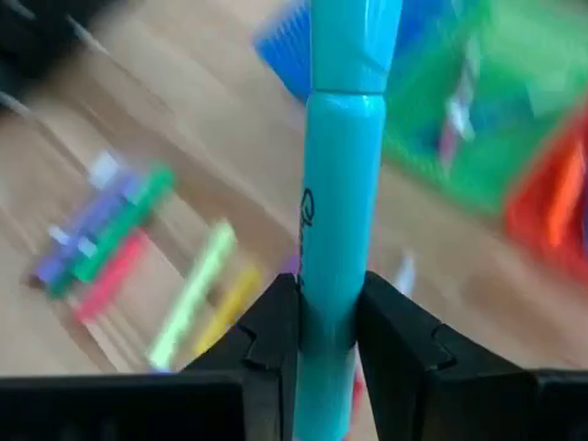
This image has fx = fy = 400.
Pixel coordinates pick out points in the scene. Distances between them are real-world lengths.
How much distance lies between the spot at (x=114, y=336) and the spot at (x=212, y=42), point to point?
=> 30.1 cm
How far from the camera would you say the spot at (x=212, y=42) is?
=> 41.3 cm
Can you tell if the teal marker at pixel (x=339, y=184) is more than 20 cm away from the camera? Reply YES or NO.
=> NO
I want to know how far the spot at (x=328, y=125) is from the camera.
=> 7.9 cm
